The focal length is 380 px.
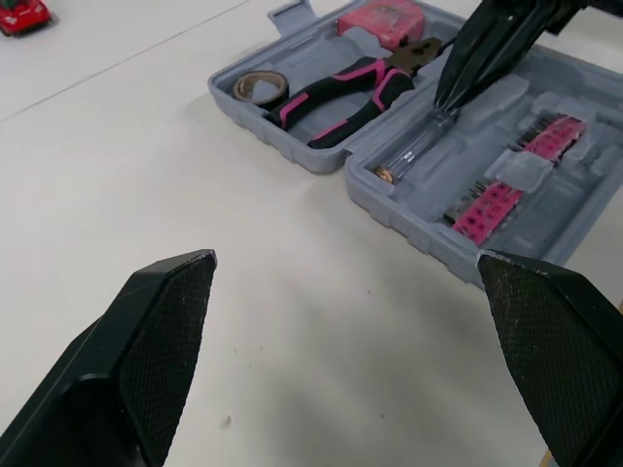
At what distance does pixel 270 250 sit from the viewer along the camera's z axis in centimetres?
20.9

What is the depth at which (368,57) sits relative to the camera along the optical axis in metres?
0.28

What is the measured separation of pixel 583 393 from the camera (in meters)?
0.06

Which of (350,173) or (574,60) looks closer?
(350,173)

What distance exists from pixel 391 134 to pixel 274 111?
78 millimetres

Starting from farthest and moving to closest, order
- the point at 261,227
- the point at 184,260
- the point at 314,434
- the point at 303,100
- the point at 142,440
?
the point at 303,100, the point at 261,227, the point at 314,434, the point at 184,260, the point at 142,440

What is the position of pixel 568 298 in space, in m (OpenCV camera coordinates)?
(0.047, 0.012, 0.070)

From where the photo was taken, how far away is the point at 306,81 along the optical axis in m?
0.29

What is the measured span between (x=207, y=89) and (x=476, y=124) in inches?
7.83

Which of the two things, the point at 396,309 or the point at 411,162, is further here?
the point at 411,162

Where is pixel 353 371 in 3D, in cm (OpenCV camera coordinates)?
(1.8, 6.2, 17.2)

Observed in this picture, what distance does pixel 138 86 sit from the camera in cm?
30.3

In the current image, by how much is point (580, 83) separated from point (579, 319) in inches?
10.93

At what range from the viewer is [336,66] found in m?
0.29

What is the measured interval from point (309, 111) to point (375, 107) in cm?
4.6

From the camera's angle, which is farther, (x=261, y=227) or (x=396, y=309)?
(x=261, y=227)

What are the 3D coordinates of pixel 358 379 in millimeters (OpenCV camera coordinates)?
(20, 65, 170)

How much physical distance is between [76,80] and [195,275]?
313 millimetres

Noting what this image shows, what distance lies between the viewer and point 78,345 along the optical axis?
61 mm

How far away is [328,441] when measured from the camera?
15.6cm

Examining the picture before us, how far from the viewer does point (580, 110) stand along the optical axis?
24.8 cm

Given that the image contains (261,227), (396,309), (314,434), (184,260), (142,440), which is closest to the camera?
(142,440)

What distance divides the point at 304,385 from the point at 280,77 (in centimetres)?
21.6
